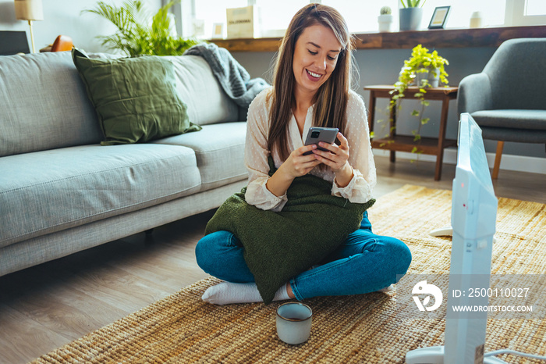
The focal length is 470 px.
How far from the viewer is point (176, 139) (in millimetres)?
2127

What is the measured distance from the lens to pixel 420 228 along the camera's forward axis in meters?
2.09

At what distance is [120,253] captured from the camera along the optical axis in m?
1.90

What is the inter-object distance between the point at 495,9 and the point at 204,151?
8.09ft

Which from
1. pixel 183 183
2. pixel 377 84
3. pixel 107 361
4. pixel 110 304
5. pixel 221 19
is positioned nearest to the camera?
pixel 107 361

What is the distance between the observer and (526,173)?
3162mm

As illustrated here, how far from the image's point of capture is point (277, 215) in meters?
1.37

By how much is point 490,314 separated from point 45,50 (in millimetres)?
3745

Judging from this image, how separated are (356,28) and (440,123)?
1238mm

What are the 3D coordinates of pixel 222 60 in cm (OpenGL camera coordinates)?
(-30, 72, -279)

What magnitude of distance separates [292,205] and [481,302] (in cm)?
66

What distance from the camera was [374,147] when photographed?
333cm

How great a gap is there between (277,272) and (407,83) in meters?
2.18

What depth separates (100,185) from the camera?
1574 millimetres

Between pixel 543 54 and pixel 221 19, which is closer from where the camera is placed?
pixel 543 54

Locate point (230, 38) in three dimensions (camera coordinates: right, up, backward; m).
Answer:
(-0.40, 1.34, -4.37)

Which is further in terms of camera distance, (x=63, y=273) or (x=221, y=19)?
(x=221, y=19)

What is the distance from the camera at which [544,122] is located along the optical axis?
7.76 feet

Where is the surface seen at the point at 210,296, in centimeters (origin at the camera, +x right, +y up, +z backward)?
(-19, -34, -139)

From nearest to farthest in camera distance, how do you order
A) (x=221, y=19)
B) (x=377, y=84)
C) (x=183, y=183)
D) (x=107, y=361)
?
(x=107, y=361) → (x=183, y=183) → (x=377, y=84) → (x=221, y=19)

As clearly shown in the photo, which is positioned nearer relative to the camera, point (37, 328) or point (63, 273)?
point (37, 328)

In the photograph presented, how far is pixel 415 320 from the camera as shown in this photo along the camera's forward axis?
4.33 feet

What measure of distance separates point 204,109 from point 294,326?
1.69 meters
